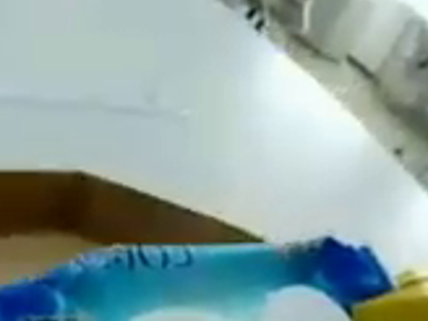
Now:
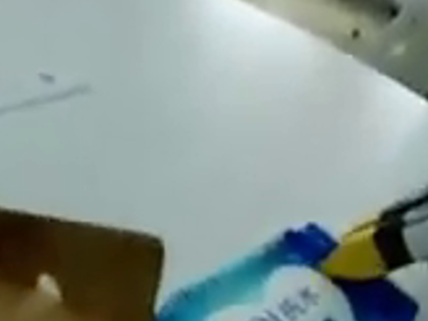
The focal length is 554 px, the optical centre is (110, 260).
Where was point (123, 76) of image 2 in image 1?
[206, 116]
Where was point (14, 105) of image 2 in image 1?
[109, 107]
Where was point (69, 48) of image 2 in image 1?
[163, 75]
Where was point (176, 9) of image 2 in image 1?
[260, 73]
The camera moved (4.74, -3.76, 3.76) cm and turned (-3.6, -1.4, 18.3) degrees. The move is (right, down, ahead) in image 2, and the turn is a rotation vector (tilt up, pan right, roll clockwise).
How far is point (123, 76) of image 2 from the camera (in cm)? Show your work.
Same point in image 1: (206, 116)
Lens distortion: too large to triangulate
Estimated depth: about 56.7 cm
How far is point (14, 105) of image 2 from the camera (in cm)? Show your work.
Same point in image 1: (109, 107)
Lens distortion: too large to triangulate
Estimated depth: about 49.6 cm
